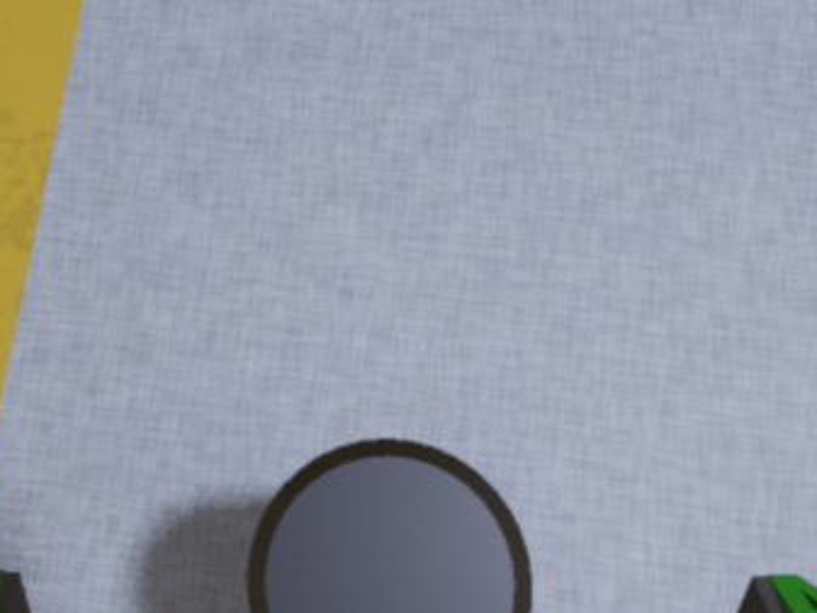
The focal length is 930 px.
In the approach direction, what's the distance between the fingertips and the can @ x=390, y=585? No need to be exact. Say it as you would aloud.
Two centimetres.
